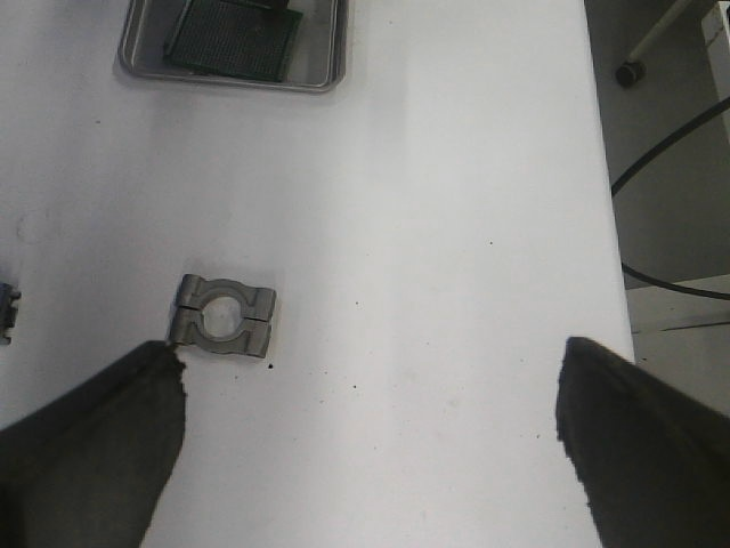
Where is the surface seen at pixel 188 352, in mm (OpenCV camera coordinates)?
(-98, 57, 309)

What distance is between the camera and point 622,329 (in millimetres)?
335

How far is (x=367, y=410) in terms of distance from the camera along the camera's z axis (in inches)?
12.09

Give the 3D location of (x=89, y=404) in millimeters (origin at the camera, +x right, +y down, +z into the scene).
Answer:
(-38, 22, 78)

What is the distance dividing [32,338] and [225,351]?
10.5cm

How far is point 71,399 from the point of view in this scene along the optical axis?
0.080 meters

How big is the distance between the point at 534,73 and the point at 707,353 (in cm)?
49.3

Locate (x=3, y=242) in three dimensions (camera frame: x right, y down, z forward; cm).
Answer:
(-20.7, -0.3, 32.2)

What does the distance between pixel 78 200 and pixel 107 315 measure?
0.075 m

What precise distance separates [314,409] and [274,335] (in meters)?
0.047

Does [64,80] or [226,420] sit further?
[64,80]

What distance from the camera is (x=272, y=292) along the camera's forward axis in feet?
1.027

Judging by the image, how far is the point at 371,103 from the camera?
1.238ft

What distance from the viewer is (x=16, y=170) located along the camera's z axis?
33.8 centimetres

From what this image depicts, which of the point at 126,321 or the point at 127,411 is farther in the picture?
the point at 126,321

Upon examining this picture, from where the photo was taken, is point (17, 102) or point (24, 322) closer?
point (24, 322)

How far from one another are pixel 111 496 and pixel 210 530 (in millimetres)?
229

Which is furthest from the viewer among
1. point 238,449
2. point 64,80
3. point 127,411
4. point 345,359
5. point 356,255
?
point 64,80

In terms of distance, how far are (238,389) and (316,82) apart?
204mm

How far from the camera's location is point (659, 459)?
77 millimetres

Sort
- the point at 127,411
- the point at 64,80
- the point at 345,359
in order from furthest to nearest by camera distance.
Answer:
the point at 64,80, the point at 345,359, the point at 127,411

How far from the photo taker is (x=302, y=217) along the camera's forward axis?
344 mm

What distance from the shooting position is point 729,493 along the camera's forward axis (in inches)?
2.54
